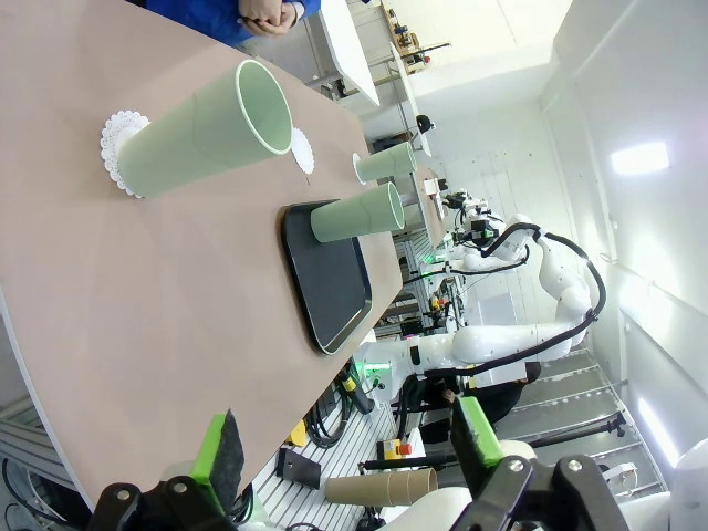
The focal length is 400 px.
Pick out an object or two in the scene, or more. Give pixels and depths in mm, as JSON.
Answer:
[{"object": "tray", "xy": [326, 278], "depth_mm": 745}]

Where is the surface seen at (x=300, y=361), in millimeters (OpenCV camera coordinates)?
(-78, 136, 589)

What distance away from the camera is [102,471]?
0.815 feet

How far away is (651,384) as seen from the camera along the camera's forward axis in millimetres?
3038

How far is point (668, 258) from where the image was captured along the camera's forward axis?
2.515 meters

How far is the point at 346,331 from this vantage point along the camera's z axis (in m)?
0.759

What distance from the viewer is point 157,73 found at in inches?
15.71

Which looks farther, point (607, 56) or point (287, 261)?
point (607, 56)

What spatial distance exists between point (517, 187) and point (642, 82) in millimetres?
2500

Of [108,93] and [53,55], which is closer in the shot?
[53,55]

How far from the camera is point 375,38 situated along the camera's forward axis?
159.09 inches

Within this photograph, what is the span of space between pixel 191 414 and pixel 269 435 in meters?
0.140

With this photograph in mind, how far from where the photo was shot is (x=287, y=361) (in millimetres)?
555

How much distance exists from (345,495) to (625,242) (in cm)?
376.1

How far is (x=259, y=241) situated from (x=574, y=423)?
14.355 feet

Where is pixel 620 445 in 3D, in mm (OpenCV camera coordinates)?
(2540, 1661, 2950)

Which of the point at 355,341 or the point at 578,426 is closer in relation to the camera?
the point at 355,341

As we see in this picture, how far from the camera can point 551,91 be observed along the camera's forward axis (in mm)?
4176
